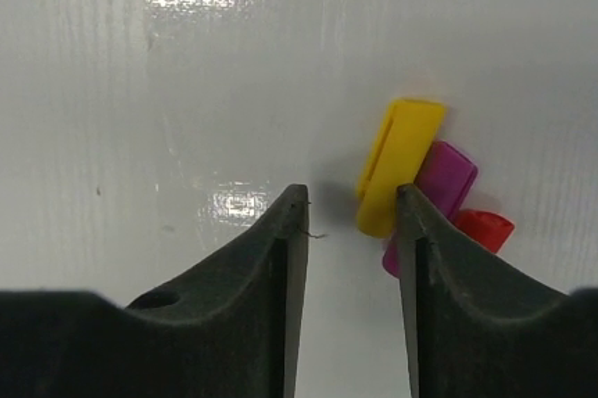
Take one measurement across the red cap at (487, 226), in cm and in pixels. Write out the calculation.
True size ≈ 1.5 cm
Edges: (462, 209), (506, 240)
Size in pixels = sqrt((506 - 462)^2 + (240 - 209)^2) = 54 px
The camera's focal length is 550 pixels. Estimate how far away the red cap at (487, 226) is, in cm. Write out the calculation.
Distance = focal length * true size / size in pixels = 550 * 1.5 / 54 = 15.3 cm
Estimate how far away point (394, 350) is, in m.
0.176
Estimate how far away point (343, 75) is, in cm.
15.0
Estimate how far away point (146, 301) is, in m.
0.074
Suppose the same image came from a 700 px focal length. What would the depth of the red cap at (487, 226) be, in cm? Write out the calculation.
Distance = focal length * true size / size in pixels = 700 * 1.5 / 54 = 19.4 cm
